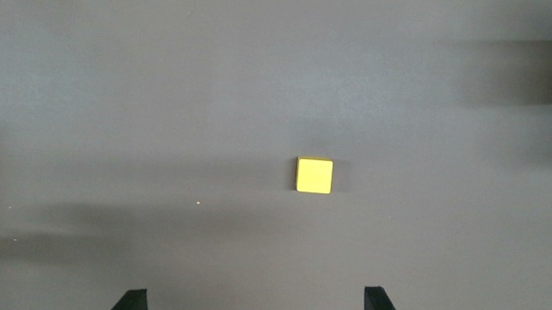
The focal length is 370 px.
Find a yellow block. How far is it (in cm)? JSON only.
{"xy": [314, 171], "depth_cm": 54.1}
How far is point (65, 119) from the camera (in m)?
0.58
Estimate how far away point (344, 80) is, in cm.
57.4
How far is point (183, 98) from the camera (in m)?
0.58
